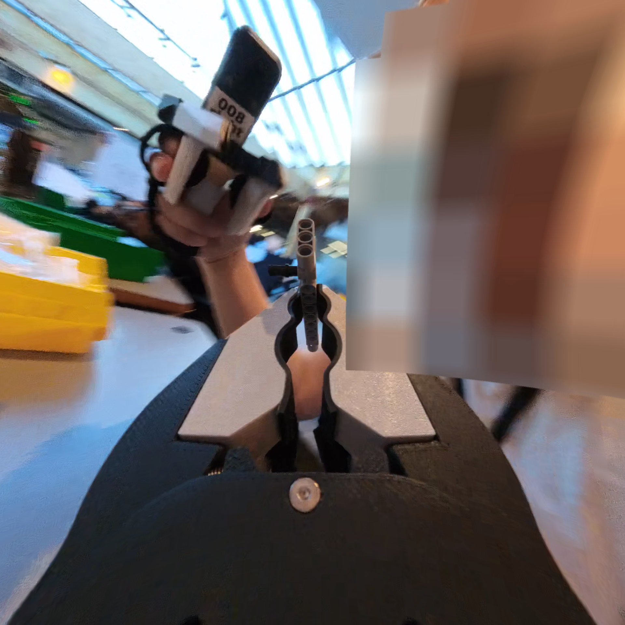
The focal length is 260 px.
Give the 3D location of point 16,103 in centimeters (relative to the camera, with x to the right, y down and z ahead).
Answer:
(-495.2, -350.7, 439.1)

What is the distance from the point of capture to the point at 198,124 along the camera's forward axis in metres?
0.135

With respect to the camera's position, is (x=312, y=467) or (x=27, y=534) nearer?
(x=27, y=534)

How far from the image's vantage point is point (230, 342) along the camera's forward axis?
0.094 m

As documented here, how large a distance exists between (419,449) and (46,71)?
298.49 inches

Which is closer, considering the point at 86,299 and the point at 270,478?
the point at 270,478

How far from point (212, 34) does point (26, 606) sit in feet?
23.298

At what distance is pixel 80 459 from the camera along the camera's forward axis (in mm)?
241

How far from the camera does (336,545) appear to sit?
4.4 centimetres

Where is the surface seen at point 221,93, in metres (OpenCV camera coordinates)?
(-0.079, -0.191, 0.229)

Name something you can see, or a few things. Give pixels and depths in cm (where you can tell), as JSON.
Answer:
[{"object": "dark grey perforated beam", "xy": [310, 318], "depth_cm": 13.3}, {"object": "green bin", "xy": [101, 236]}, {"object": "pale table", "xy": [135, 372], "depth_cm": 39.4}, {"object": "black pin", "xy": [280, 270], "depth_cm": 13.7}]

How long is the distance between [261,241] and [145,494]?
4766 mm

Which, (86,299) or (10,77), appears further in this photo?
(10,77)

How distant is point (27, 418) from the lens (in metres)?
0.257

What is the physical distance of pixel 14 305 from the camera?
31.3 centimetres

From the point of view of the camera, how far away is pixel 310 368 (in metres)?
0.396

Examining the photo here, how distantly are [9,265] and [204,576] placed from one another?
0.534m

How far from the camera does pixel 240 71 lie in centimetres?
22.1
